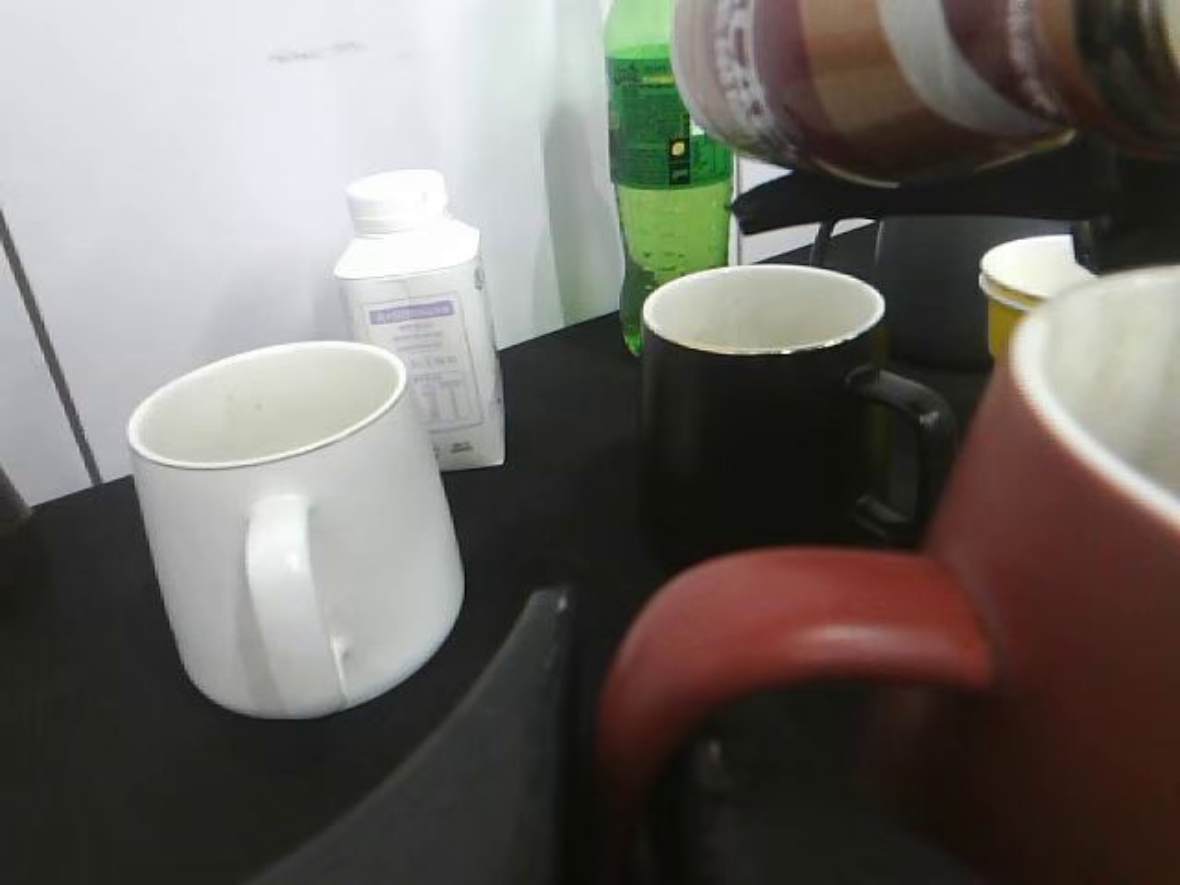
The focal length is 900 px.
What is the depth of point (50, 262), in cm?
37.2
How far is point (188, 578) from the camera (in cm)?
25.1
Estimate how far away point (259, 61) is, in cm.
39.4
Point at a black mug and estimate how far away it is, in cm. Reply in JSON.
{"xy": [775, 426], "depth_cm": 28.0}
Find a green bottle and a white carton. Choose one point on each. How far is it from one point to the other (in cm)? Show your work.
Green bottle: pixel (670, 166), depth ≈ 42.9 cm
White carton: pixel (421, 312), depth ≈ 35.4 cm
Difference in the image plane ≈ 12.9 cm
Depth difference = 42.9 − 35.4 = 7.5 cm
Straight-line distance = √(difference in the image plane² + depth difference²) = √(12.9² + 7.5²) = 14.9 cm
